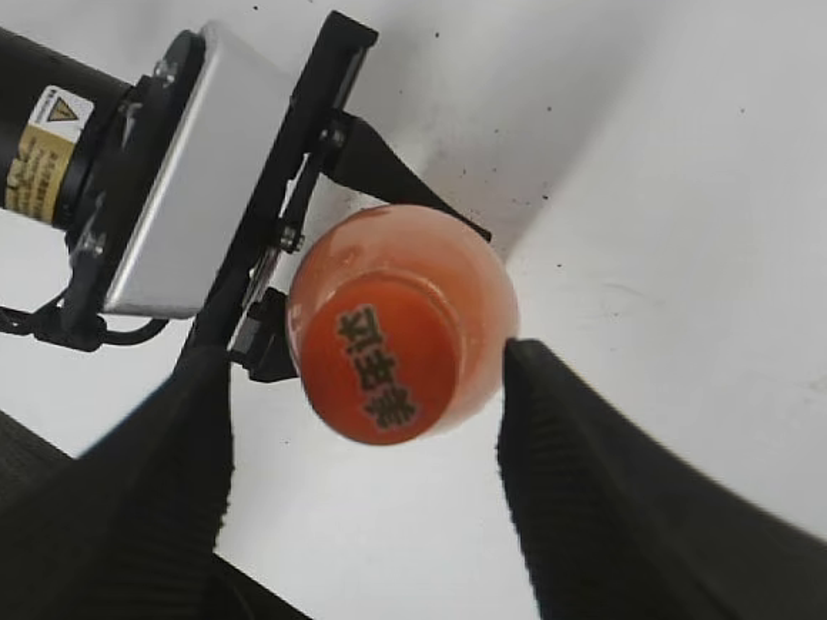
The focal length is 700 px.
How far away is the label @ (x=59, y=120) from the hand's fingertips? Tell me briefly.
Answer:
Straight-line range from the fingertips to the label @ (x=59, y=120): 149 mm.
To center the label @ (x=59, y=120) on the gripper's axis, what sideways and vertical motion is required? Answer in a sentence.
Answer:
To line the gripper up with the label @ (x=59, y=120) in its own frame, it should move 92 mm to the left and 21 mm up.
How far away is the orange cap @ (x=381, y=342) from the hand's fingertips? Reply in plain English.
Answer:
Straight-line range from the fingertips to the orange cap @ (x=381, y=342): 10 mm.
